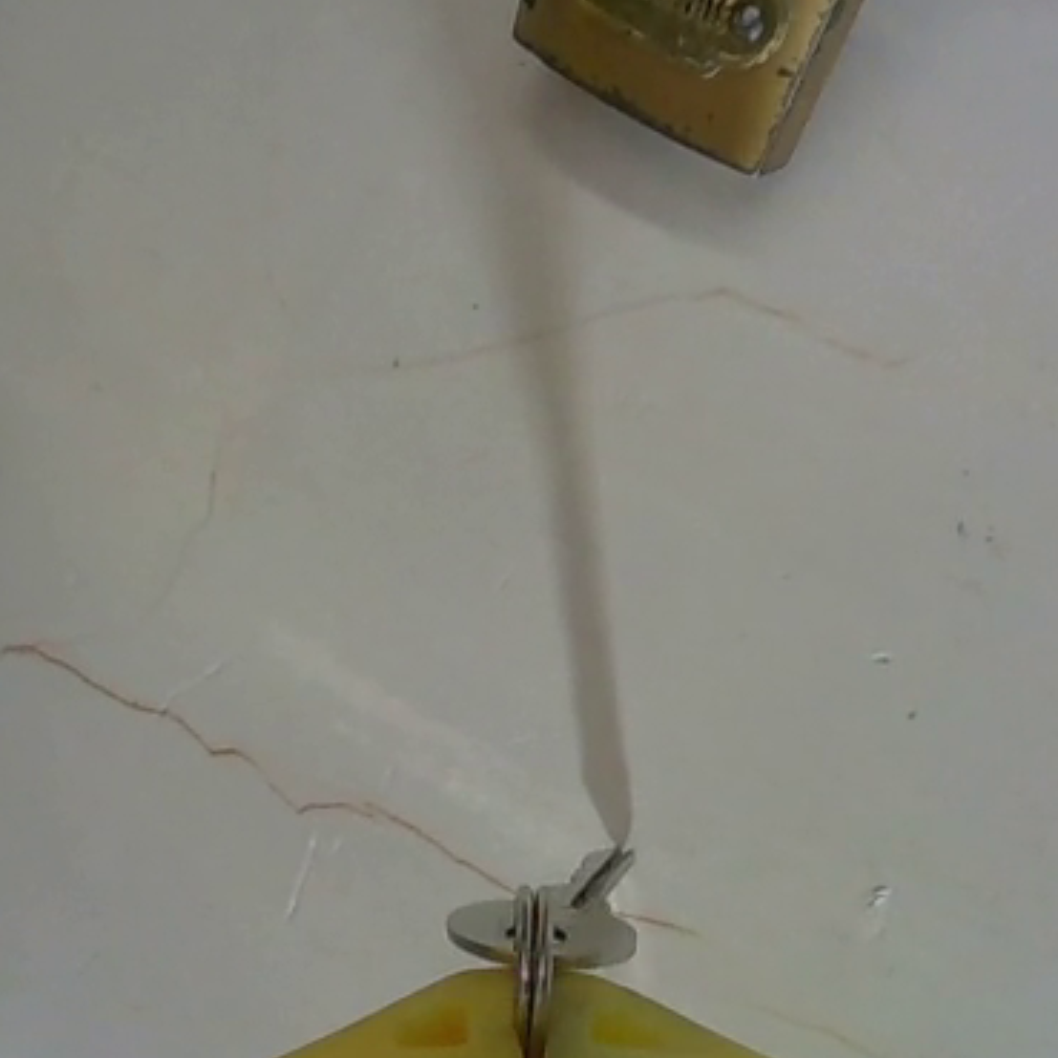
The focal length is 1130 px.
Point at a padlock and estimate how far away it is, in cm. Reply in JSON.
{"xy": [698, 30], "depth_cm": 9.8}
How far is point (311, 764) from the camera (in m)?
0.13
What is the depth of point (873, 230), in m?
0.11
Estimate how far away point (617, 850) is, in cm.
12.1
